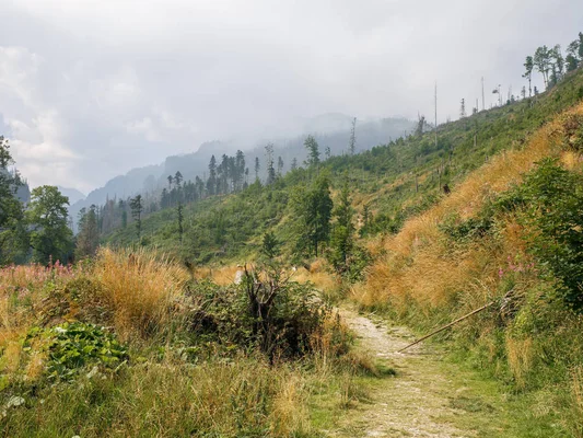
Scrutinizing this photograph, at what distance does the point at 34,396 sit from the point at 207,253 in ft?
187

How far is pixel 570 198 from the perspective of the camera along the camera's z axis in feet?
11.8

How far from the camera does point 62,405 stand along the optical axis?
99.0 inches

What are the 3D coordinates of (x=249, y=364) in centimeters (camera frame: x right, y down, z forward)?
(-45, 158, 375)

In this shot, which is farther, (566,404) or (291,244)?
(291,244)

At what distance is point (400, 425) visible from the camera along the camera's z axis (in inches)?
123

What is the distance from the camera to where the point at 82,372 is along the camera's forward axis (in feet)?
9.48

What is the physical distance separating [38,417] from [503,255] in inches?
269

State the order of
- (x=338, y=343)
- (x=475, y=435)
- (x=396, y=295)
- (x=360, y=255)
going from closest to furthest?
(x=475, y=435) < (x=338, y=343) < (x=396, y=295) < (x=360, y=255)

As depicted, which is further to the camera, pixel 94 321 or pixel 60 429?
pixel 94 321

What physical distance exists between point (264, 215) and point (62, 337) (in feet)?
214

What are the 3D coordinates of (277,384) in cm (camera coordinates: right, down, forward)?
(-14, 165, 344)

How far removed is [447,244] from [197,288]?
592 cm

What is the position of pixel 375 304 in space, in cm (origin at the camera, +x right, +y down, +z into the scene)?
(226, 230, 931)

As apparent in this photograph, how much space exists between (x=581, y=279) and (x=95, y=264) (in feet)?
20.8

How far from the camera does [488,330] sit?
5178 mm

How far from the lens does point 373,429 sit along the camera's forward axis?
9.87 ft

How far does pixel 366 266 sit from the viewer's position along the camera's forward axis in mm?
11436

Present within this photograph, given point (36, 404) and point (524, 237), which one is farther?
point (524, 237)

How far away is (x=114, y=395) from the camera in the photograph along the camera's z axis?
9.15ft

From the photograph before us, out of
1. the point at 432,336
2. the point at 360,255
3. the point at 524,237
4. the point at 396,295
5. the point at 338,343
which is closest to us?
the point at 524,237

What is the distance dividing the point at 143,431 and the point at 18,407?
0.94 metres

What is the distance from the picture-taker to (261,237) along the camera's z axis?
59.0 m
